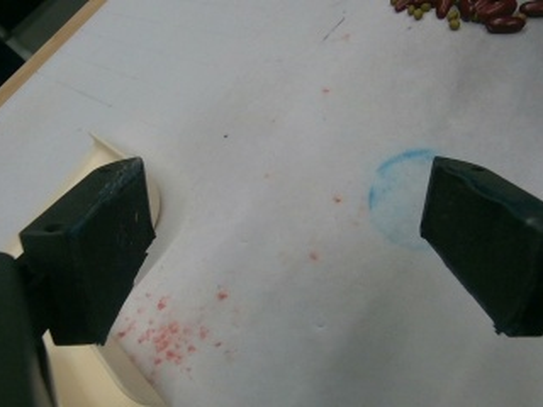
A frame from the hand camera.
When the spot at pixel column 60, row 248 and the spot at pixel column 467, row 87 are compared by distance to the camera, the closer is the spot at pixel column 60, row 248.
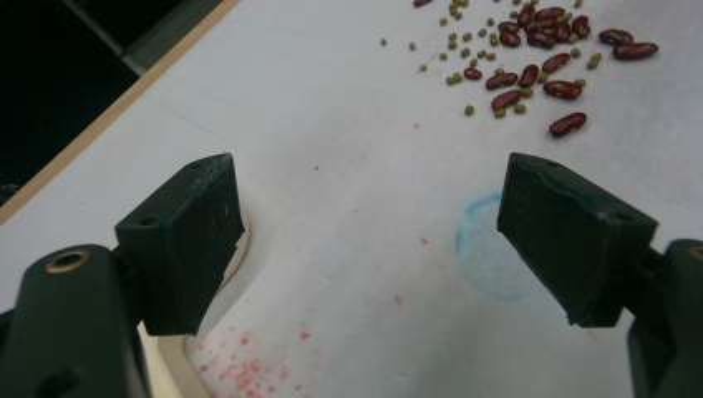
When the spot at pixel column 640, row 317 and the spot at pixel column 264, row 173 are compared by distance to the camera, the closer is the spot at pixel column 640, row 317.
